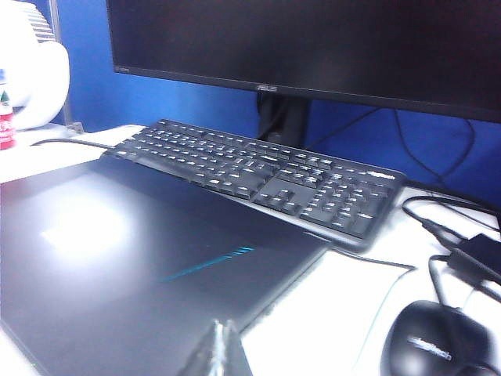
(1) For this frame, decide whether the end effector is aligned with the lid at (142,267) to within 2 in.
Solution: No
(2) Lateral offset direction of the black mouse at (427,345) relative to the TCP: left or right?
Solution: Right
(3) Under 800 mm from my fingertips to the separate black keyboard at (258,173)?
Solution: Yes
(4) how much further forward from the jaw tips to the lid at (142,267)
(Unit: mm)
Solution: 146 mm
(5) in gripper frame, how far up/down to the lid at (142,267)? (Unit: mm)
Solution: Down 123 mm
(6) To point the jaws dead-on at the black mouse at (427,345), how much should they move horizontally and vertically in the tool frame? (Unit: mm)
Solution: Right 112 mm and down 115 mm
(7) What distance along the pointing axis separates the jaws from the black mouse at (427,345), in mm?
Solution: 76 mm
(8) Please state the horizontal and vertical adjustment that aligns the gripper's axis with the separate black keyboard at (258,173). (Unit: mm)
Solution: Right 6 mm and down 154 mm
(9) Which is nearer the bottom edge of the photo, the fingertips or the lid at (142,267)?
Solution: The fingertips
